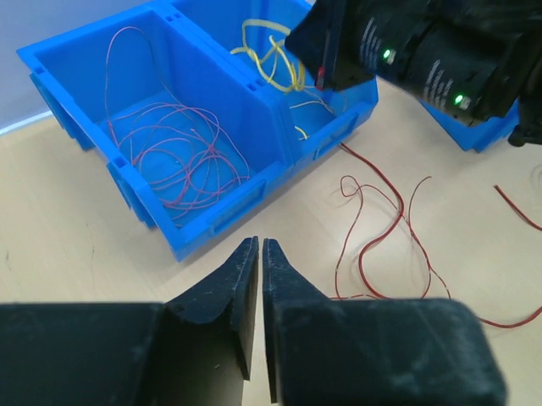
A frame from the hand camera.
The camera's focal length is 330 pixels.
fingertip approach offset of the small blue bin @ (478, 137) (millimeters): 264
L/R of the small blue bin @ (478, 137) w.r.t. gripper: right
